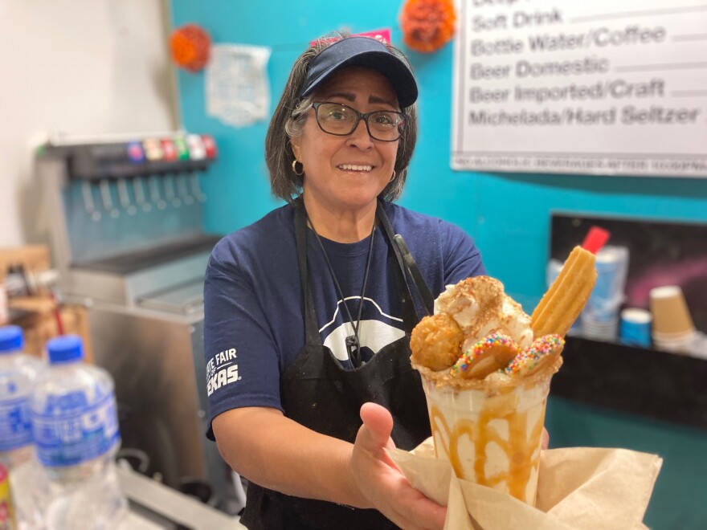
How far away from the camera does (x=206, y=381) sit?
761 mm

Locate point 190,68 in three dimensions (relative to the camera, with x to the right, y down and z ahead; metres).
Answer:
(-0.58, -0.69, 1.95)

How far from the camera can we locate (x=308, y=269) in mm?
785

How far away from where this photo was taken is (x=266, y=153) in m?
0.82

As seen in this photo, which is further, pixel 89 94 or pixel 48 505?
pixel 89 94

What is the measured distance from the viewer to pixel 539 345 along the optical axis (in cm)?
57

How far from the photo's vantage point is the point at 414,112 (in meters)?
0.78

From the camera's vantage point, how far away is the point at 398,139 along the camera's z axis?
74 centimetres

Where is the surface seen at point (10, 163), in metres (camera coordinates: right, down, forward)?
(-1.30, -0.38, 2.09)

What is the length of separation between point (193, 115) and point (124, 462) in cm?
131

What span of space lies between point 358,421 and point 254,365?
179mm

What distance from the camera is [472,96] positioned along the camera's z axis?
5.59 feet

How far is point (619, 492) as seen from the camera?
25.1 inches

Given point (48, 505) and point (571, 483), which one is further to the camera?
point (48, 505)

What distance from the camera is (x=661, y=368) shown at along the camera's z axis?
5.74ft

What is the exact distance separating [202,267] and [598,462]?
896 millimetres

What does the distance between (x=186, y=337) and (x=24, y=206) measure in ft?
4.61

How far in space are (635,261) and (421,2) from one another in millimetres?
1077

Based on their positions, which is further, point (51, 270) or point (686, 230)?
point (51, 270)

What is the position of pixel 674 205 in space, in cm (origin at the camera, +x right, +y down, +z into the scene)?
(99, -18, 170)

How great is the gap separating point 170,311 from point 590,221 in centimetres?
134

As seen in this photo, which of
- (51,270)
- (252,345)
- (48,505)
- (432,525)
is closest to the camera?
(432,525)

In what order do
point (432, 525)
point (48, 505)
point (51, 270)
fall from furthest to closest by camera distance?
point (51, 270) > point (48, 505) > point (432, 525)
